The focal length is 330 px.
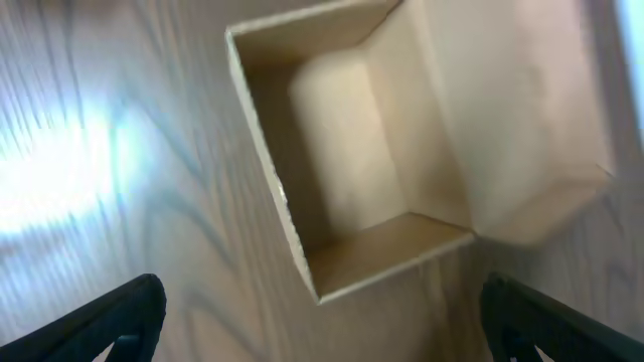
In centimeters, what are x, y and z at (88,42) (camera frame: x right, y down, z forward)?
(-19.7, -11.7, 27.6)

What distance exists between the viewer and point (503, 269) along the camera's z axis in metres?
0.379

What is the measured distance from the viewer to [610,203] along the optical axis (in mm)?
409

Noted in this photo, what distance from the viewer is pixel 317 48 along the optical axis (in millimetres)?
290

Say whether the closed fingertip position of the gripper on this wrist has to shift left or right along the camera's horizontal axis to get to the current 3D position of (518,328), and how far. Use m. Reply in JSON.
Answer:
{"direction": "right", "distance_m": 0.046}

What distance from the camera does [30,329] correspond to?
0.277m

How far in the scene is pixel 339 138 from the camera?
1.075 ft

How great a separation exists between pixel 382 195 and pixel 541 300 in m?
0.269

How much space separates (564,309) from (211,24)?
12.65 inches

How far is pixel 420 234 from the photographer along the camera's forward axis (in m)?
0.275

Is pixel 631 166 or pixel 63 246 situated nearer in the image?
pixel 63 246

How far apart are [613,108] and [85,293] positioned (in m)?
0.615

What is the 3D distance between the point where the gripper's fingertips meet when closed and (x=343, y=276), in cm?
15.2

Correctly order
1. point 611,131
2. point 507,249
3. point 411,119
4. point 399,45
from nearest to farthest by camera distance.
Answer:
1. point 399,45
2. point 411,119
3. point 507,249
4. point 611,131

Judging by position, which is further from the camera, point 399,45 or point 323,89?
point 323,89

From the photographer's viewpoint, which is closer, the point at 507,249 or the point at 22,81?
the point at 22,81

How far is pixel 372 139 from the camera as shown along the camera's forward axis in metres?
0.335

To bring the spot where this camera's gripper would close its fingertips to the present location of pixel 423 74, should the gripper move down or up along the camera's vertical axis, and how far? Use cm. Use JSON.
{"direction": "up", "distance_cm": 11.4}

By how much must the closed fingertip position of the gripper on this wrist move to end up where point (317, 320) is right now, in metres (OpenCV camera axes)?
(-0.001, 0.109, 0.237)

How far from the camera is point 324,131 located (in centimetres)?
32.4

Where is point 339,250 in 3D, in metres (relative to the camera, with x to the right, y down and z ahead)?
(0.019, 0.065, 0.297)

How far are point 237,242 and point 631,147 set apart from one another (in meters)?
0.497

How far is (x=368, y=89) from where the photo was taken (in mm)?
331

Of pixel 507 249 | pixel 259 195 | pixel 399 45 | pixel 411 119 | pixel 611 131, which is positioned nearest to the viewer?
pixel 399 45

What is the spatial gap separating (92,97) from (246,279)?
0.695ft

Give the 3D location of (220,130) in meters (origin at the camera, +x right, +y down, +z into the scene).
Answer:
(-0.091, -0.046, 0.303)

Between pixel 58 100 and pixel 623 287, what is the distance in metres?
0.665
